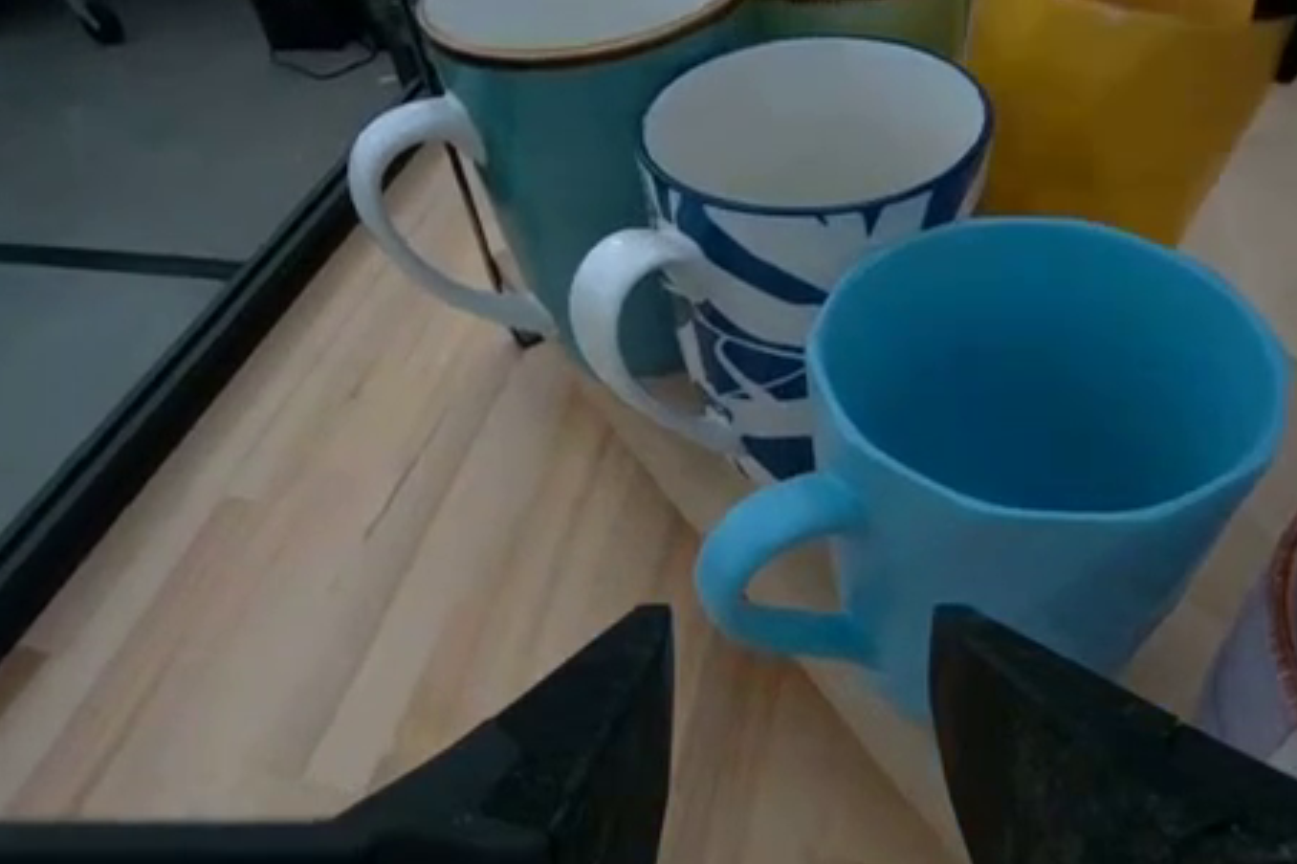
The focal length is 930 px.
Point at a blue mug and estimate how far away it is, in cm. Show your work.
Location: (1045, 426)
Edges: (889, 697), (1124, 233)
Apparent size = √((1124 − 889)² + (697 − 233)²) = 520 px
Actual size ≈ 11.5 cm
Depth = focal length × actual size / apparent size = 930 × 11.5 / 520 = 20.6 cm
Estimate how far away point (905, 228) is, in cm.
20.1
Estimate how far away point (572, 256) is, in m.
0.28
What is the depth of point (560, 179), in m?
0.26
